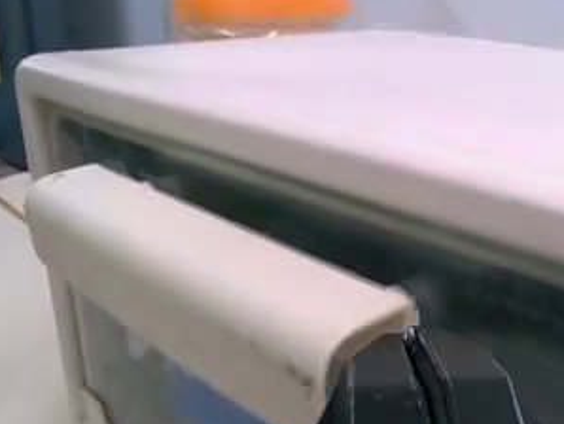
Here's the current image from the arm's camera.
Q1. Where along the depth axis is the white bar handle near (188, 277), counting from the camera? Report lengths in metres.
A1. 0.152m

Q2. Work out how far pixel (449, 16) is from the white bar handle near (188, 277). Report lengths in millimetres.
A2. 604mm

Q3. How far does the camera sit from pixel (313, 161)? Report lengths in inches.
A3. 6.4in

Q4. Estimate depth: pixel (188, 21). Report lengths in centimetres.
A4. 63.3cm

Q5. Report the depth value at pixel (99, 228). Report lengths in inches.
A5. 7.3in

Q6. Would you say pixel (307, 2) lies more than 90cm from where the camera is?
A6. No

